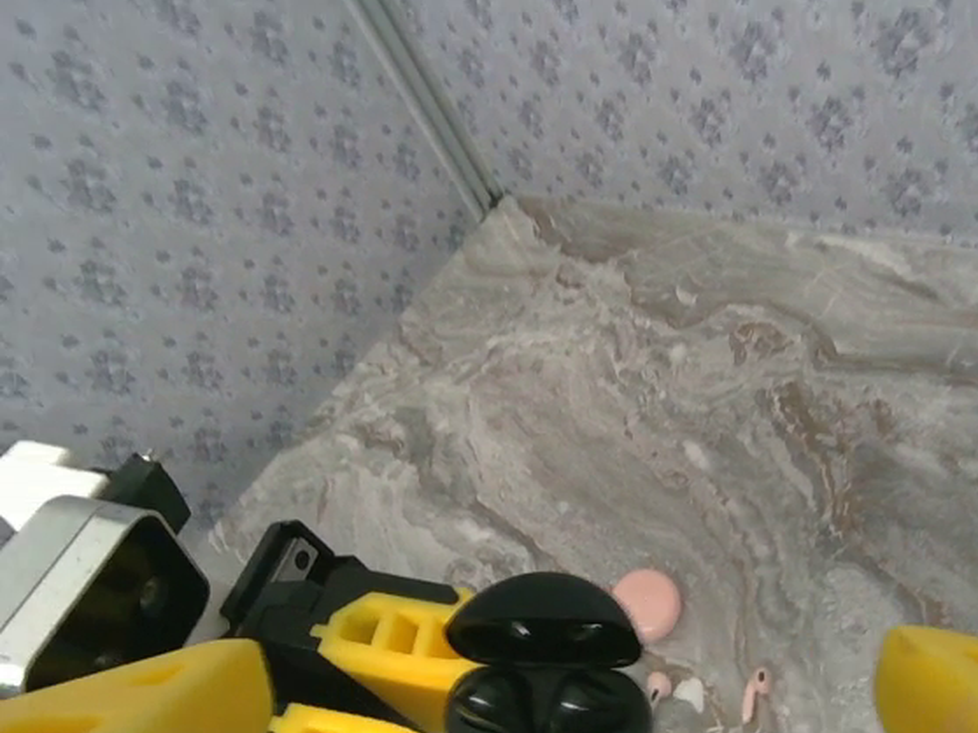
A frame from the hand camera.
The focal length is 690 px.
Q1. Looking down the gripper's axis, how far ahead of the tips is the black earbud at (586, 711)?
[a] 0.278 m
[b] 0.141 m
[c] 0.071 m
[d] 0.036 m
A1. d

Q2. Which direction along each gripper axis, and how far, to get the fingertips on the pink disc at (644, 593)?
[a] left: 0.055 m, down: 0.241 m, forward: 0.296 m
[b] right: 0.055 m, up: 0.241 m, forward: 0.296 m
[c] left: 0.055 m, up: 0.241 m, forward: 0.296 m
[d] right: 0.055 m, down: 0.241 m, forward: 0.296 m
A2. d

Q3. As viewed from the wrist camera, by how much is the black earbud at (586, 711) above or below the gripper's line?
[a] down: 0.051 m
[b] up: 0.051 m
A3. a

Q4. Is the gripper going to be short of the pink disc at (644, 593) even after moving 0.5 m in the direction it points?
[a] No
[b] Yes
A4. a

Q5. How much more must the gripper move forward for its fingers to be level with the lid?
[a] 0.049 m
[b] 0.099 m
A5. a

